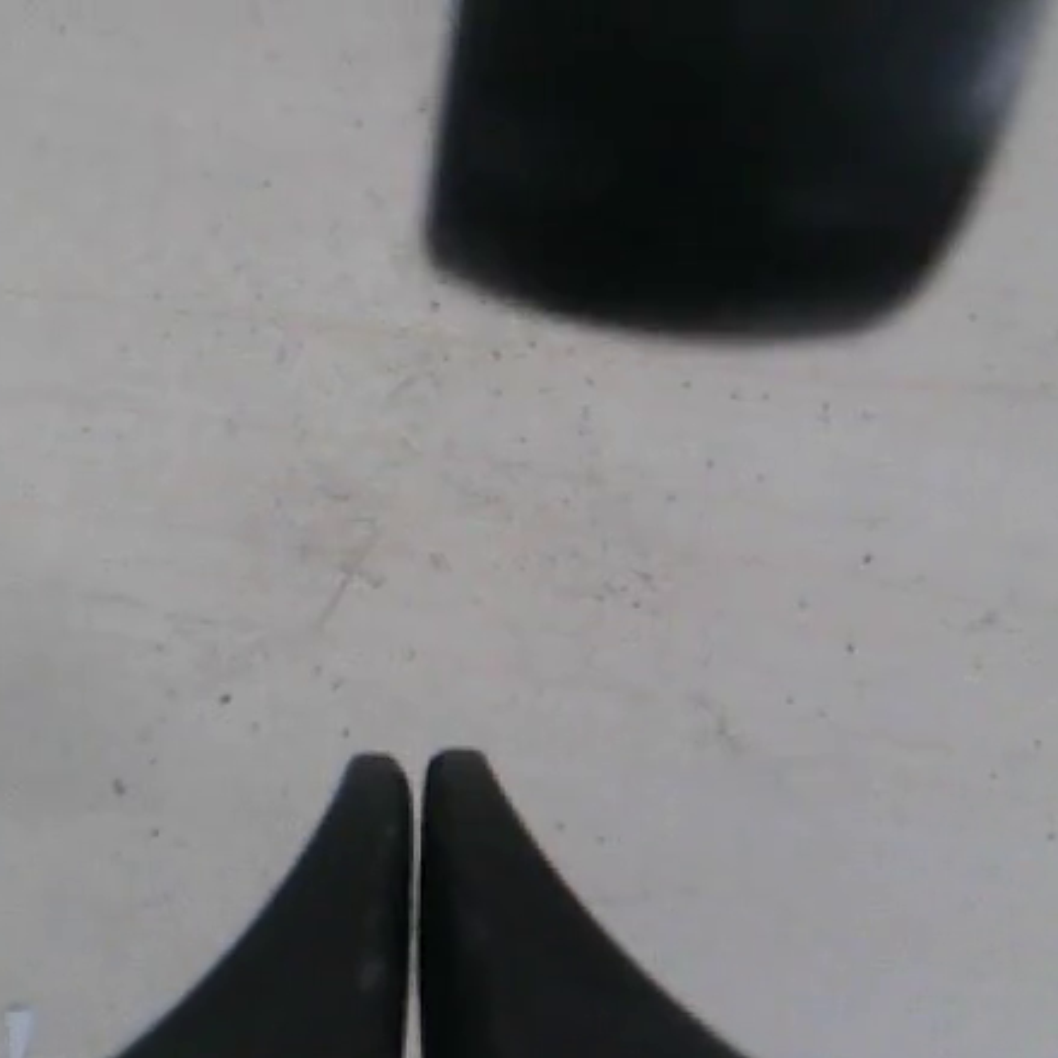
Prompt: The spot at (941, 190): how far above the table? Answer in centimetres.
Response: It's 0.0 cm up.

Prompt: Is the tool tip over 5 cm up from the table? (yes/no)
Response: no

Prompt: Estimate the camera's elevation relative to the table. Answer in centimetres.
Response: The camera is at 13.8 cm.

